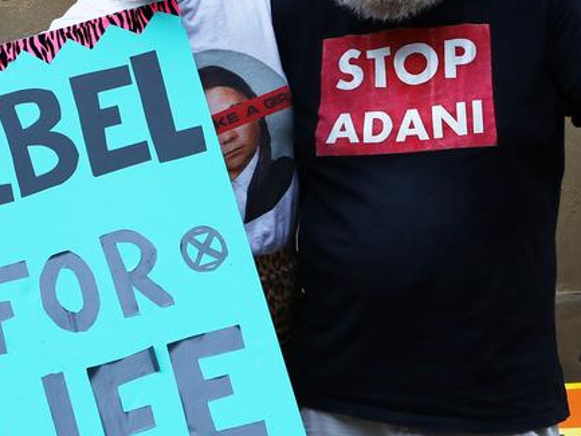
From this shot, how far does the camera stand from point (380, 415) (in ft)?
9.83

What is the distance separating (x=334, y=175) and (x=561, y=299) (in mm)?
2490

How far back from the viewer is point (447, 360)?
2964 millimetres

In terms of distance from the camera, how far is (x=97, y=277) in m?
3.02

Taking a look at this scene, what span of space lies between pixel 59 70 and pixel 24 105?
86 mm

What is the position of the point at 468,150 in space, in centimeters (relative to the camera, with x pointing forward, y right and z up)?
(296, 30, 11)

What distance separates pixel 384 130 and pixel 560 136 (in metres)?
0.30

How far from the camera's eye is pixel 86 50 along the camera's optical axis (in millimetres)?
3057

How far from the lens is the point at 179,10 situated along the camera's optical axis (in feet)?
9.99

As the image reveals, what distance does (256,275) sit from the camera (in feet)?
9.82

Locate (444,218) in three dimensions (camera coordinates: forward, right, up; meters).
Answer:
(2.94, 0.25, 0.00)

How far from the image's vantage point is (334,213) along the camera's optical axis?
9.94 ft

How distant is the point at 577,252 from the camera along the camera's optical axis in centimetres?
539

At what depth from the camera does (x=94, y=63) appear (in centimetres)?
306

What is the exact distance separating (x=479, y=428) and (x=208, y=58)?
78 cm

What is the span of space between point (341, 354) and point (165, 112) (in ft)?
1.67

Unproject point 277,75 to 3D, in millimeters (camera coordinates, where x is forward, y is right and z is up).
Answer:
(3100, -23, 249)

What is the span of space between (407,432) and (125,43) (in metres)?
0.81
